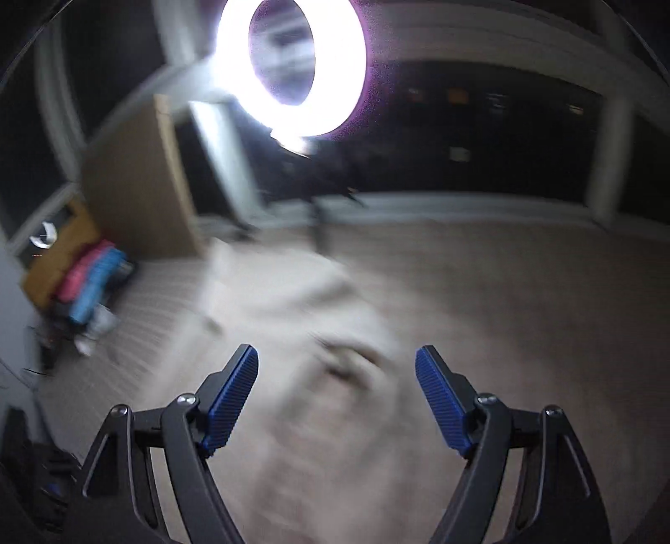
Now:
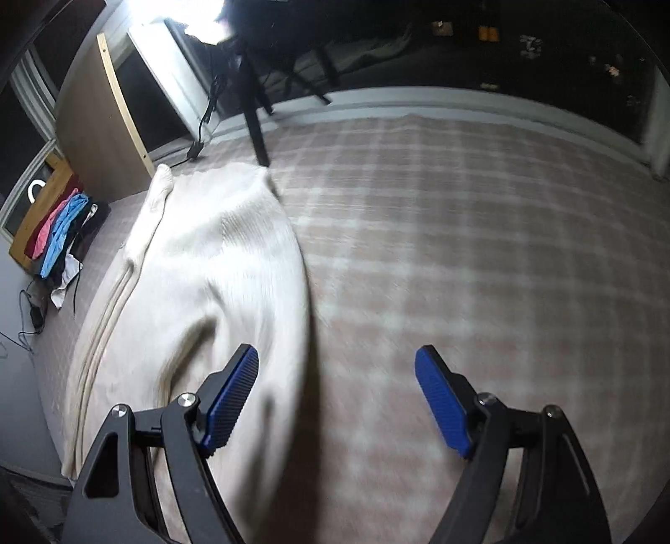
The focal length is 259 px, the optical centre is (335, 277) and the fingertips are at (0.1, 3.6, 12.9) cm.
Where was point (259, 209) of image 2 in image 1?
[341, 290]
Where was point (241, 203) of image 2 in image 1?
[326, 285]
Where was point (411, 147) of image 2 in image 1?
[434, 245]
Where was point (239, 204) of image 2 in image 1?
[324, 286]
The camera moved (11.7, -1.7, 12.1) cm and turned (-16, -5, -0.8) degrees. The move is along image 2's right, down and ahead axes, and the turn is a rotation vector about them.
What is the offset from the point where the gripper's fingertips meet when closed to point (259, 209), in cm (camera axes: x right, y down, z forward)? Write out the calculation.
In image 1: (341, 290)
Lens distortion: small
Without the rotation = (341, 290) rotated by (16, 5, 0.8) degrees = (365, 217)
Shift in x = 365 - 259 = 106 px
Pixels from centre = 365 - 335 = 30 px
Depth = (focal length * move right - pixels from centre * move ahead) / shift = (259 * 11.7 - 30 * 12.1) / 106 = (3030.3 - 363) / 106 = 2667.3 / 106 = 25.2 cm
Right of the camera: about -7.7 cm
Down from the camera: about -7.0 cm
From the fingertips = (right, down, depth) - fingertips = (-7.7, -7.0, 25.2) - (0.1, 3.6, 12.9) = (-7.8, -10.6, 12.3) cm
Between the fingers? no
